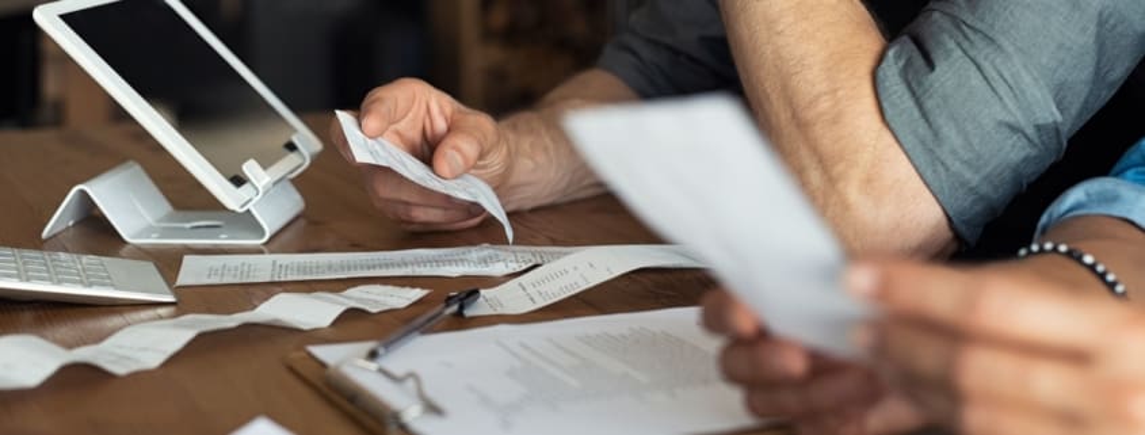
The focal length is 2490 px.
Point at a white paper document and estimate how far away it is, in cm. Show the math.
Position in the image: (366, 266)
Opposite edges: (179, 270), (577, 250)
Apparent size = √((577 - 179)² + (270 - 250)²) = 399 px
Actual size ≈ 24.6 cm
Distance = focal length · actual size / apparent size = 2490 · 24.6 / 399 = 153.5 cm
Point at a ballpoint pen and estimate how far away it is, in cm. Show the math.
Position in the image: (426, 321)
Opposite edges: (366, 357), (480, 290)
Apparent size = √((480 - 366)² + (357 - 290)²) = 132 px
Actual size ≈ 7.3 cm
Distance = focal length · actual size / apparent size = 2490 · 7.3 / 132 = 137.7 cm
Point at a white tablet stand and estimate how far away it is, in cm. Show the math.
Position in the image: (167, 221)
Opposite edges: (56, 210), (294, 216)
Apparent size = √((294 - 56)² + (216 - 210)²) = 238 px
Actual size ≈ 15.8 cm
Distance = focal length · actual size / apparent size = 2490 · 15.8 / 238 = 165.3 cm
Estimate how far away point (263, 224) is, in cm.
162.4
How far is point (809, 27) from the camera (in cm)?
154.1
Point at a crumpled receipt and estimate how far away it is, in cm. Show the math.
Position in the image: (420, 170)
Opposite edges: (335, 114), (511, 225)
Apparent size = √((511 - 335)² + (225 - 114)²) = 208 px
Actual size ≈ 13.5 cm
Distance = focal length · actual size / apparent size = 2490 · 13.5 / 208 = 161.6 cm
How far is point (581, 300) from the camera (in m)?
1.45
